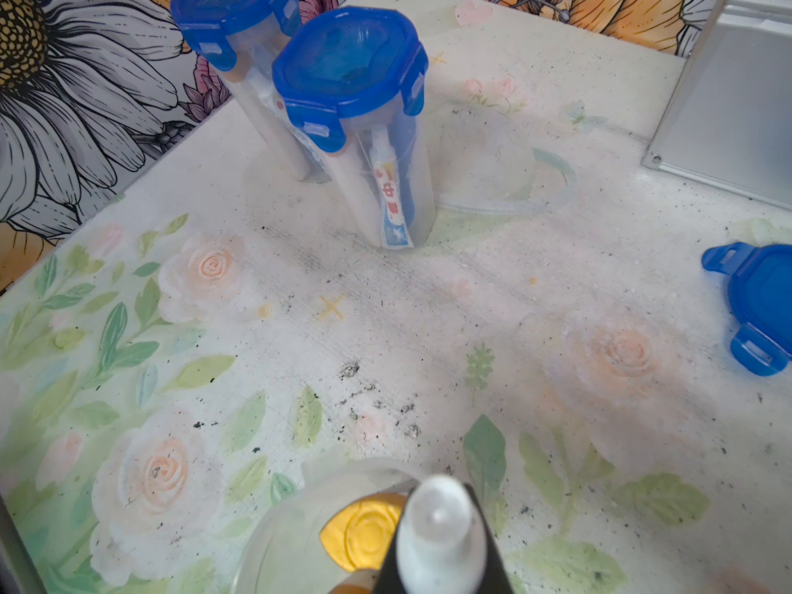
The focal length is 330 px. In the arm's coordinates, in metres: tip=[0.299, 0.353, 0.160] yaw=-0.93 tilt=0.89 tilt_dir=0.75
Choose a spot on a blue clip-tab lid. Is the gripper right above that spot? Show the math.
Blue clip-tab lid: pixel (208, 21)
Where the gripper would land: (469, 483)
Offset right in the image: about -0.155 m
Offset up in the image: about 0.257 m
Image right, in the arm's axes = (cos(yaw), sin(yaw)) = (cos(-0.93), sin(-0.93)) = (0.598, -0.802)
Image up, in the arm's axes = (-sin(yaw), cos(yaw)) = (0.802, 0.598)
Move = offset right * image right + offset up * image up = -0.155 * (0.598, -0.802) + 0.257 * (0.802, 0.598) = (0.113, 0.278) m
New position = tip + move = (0.299, 0.353) + (0.113, 0.278) = (0.412, 0.631) m
Distance to move = sqrt(0.113^2 + 0.278^2) = 0.300 m
Lined up (within 0.02 m)? 0.300 >= 0.02, so no
